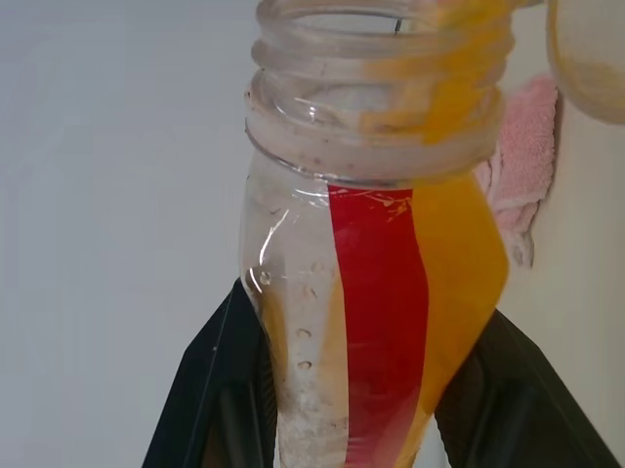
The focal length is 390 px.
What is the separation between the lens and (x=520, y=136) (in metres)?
0.309

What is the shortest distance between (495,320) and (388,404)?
2.5 centimetres

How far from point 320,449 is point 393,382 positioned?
0.026 meters

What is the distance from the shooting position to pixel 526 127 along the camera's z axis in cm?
30.3

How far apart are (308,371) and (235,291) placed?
2.1 cm

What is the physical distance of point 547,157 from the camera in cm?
30.0

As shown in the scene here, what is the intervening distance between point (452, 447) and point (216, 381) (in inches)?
1.83

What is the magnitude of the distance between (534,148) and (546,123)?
0.020 m

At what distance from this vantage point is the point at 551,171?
0.303 meters

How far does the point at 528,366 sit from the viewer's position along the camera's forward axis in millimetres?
66

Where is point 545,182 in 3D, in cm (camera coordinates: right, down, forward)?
(18.3, -4.4, 30.4)

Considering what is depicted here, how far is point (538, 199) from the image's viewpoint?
0.310 m

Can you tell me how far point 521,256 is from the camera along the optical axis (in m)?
0.328

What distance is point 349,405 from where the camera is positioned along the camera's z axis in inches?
2.77

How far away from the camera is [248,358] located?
0.064m

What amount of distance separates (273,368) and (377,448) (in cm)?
2.7

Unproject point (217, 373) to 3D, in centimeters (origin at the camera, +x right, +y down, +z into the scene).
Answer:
(-1.5, 2.2, 6.2)

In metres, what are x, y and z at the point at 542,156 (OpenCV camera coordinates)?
(0.179, -0.064, 0.300)
